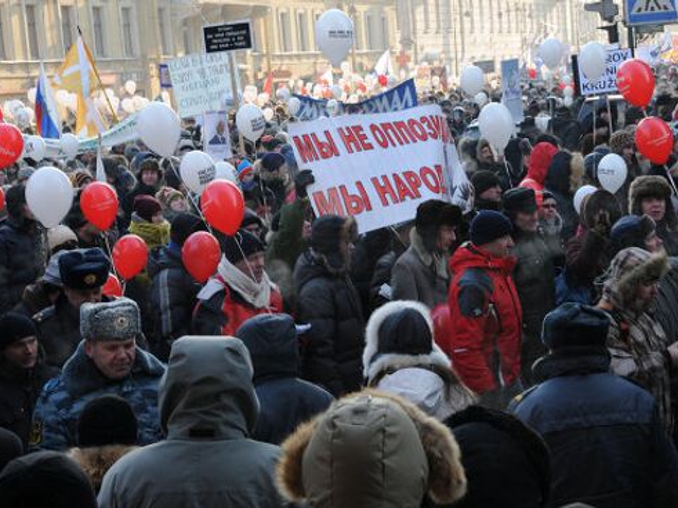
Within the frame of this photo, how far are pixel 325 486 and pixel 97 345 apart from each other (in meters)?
2.11

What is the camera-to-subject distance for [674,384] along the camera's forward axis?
19.2 feet

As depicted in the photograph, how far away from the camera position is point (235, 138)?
22.7m

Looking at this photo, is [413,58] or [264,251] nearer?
[264,251]

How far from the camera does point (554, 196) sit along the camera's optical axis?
31.6ft

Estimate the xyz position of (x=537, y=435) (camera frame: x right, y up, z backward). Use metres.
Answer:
(0.53, -0.48, -3.73)

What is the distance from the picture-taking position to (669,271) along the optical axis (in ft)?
20.4

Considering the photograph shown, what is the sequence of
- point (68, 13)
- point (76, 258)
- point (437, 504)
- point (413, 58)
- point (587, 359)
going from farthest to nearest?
point (413, 58), point (68, 13), point (76, 258), point (587, 359), point (437, 504)

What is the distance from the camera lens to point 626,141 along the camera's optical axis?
1174 cm

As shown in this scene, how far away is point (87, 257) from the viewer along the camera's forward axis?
6814mm

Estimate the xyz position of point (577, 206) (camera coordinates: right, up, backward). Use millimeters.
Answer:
(1562, 312, -9175)

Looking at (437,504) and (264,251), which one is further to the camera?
(264,251)

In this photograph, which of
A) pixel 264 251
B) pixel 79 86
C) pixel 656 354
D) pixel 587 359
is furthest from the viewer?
pixel 79 86

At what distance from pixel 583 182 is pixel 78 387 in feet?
19.9

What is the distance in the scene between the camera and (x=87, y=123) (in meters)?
16.1

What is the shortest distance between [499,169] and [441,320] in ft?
20.3

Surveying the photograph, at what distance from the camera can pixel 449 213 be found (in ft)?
24.4

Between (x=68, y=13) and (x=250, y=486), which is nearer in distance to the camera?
(x=250, y=486)

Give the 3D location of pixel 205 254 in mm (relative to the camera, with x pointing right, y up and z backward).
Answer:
(-723, -4, -7622)

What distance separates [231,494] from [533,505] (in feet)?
2.66

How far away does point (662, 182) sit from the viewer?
7906 mm

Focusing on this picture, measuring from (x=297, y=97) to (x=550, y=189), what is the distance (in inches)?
163

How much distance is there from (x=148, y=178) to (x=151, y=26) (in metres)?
42.0
